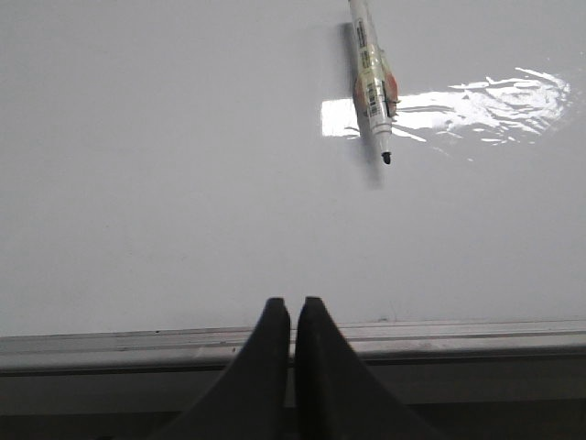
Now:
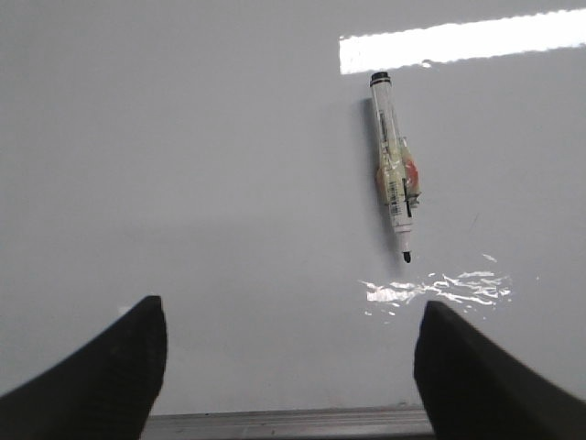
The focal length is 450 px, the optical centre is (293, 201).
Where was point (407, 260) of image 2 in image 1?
[387, 162]
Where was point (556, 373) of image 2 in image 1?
[551, 287]
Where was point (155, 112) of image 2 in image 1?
[130, 29]
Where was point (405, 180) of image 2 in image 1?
[384, 83]
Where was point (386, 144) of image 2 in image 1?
[365, 49]
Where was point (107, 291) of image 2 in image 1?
[58, 199]
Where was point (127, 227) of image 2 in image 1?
[88, 135]
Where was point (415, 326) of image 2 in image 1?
[395, 237]
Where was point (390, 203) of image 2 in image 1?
[369, 106]
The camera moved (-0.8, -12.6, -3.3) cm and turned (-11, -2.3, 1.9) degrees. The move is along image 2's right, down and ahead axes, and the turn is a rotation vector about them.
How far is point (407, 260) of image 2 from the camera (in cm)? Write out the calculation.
Match in image 1: (387, 162)
Lens distortion: small
Corrected for the turn = (387, 162) rotated by (11, 2.3, -1.9) degrees = (407, 68)
Disparity in y = 68 - 260 = -192 px
Pixels from centre = 68 - 201 = -133 px
Depth = (focal length · move down - pixels from centre · move ahead) / disparity = (450 · (-12.6) - (-133) · (-3.3)) / (-192) = (-5670 - 438.9) / (-192) = -6108.9 / (-192) = 31.8 cm
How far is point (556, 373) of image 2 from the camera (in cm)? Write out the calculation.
Match in image 1: (551, 287)
Lens distortion: small
Corrected for the turn = (551, 287) rotated by (11, 2.3, -1.9) degrees = (572, 192)
Disparity in y = 192 - 373 = -181 px
Pixels from centre = 192 - 201 = -9 px
Depth = (focal length · move down - pixels from centre · move ahead) / disparity = (450 · (-12.6) - (-9) · (-3.3)) / (-181) = (-5670 - 29.7) / (-181) = -5699.7 / (-181) = 31.5 cm
